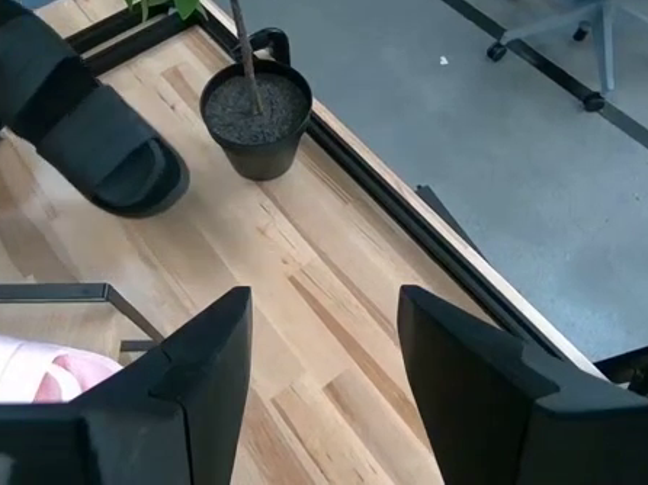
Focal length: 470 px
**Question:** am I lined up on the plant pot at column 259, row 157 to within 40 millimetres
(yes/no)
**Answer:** No

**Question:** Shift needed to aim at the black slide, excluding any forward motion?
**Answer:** Left 203 millimetres / up 3 millimetres

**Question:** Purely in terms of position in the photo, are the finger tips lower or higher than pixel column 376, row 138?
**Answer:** Lower

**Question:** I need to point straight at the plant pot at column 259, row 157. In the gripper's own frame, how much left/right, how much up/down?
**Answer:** Left 41 millimetres / down 57 millimetres

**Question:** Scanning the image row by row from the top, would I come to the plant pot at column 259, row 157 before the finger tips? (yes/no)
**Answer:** Yes

